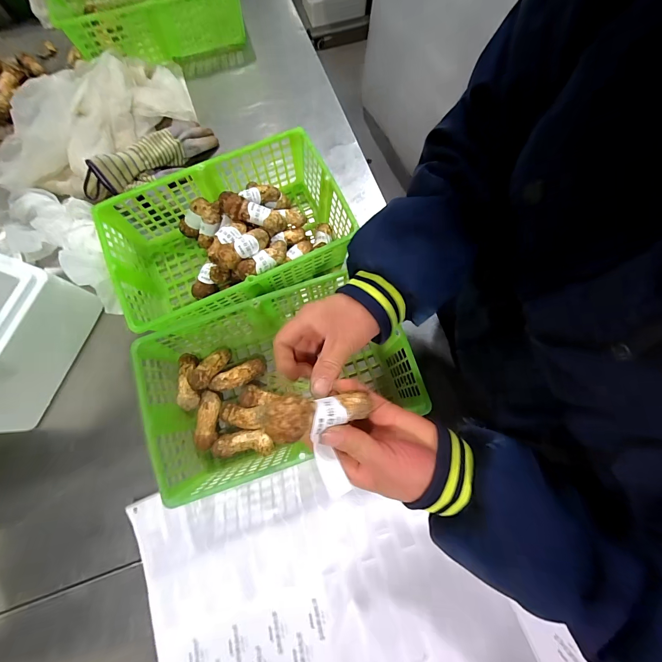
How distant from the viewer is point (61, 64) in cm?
64.0

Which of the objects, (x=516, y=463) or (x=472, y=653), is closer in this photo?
(x=516, y=463)

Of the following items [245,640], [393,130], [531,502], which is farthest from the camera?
[393,130]

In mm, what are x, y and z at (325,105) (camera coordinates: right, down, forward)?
(-12, -449, 629)

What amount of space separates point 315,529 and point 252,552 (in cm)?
9.3

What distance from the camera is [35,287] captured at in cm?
42.1

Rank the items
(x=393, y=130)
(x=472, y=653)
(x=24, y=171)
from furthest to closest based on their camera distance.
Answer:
(x=393, y=130)
(x=24, y=171)
(x=472, y=653)

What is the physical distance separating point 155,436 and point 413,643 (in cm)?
38.6

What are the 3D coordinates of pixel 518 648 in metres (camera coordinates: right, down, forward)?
(0.190, 0.323, 0.321)

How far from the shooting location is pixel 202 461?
1.546 ft

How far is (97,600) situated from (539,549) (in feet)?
1.826

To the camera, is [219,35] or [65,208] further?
[219,35]

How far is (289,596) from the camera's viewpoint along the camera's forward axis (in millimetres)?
423

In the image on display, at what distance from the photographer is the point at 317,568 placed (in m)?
0.424

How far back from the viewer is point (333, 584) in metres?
0.419

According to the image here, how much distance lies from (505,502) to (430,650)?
26.4 cm

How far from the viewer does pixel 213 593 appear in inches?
16.81

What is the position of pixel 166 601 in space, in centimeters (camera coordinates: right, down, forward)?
(-22.4, 36.8, 43.1)

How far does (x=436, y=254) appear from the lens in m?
0.282

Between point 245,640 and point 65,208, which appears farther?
point 65,208

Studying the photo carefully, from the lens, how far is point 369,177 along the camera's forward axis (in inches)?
23.49

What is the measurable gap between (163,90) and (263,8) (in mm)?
300

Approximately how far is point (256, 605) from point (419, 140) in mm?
1524
